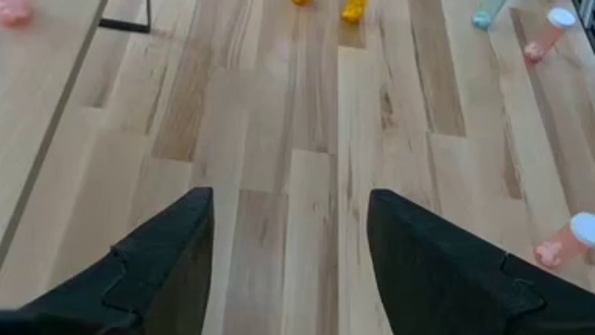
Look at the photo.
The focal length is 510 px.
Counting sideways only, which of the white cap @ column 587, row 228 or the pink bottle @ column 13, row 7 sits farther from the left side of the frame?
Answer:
the white cap
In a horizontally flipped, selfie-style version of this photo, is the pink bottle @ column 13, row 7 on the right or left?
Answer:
right
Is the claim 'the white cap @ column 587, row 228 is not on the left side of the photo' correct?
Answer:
yes
